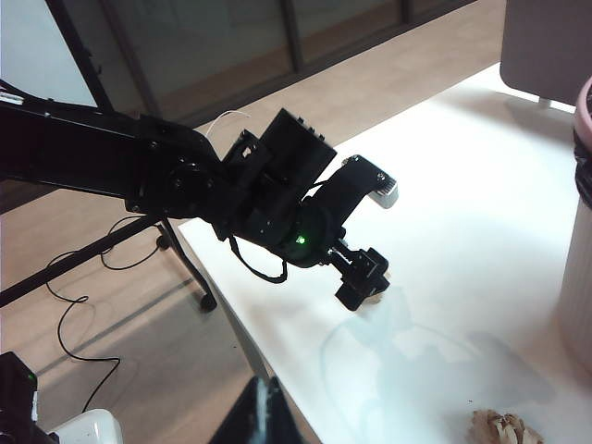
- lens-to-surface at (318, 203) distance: 40 centimeters.
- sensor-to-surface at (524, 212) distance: 61 centimeters.
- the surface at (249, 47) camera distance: 279 centimeters.
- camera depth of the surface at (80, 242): 204 centimeters.
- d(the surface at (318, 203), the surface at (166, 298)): 143 centimeters.
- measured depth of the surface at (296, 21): 288 centimeters.
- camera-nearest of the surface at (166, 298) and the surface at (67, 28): The surface at (67, 28).
